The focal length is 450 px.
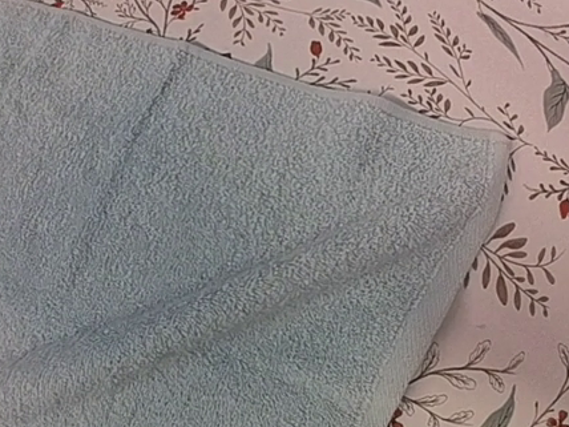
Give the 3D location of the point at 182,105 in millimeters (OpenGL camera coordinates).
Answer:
(-53, 57, -230)

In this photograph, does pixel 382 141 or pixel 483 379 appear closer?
pixel 483 379

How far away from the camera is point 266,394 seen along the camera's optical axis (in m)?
0.192

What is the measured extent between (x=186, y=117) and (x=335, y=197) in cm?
8.7

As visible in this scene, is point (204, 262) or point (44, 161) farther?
point (44, 161)

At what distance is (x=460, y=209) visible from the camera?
20.5 cm

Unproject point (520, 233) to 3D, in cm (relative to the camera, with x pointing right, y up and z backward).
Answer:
(11.5, -0.8, -20.0)

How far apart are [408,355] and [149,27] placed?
0.227m

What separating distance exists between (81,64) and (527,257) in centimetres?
26.6

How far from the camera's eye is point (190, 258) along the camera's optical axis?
0.210m

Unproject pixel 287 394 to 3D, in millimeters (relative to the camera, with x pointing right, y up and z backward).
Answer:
(2, -81, -191)

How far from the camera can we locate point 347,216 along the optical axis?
20.9cm

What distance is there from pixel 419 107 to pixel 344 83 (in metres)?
0.040

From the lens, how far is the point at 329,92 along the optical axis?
225 millimetres

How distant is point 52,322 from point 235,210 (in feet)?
0.368

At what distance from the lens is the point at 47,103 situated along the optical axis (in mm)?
240

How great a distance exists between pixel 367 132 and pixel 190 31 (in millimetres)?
116

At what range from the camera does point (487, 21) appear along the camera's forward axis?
229 mm

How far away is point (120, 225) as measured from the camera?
0.712 ft

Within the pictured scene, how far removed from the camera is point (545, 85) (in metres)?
0.217

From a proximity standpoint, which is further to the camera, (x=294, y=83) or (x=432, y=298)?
(x=294, y=83)
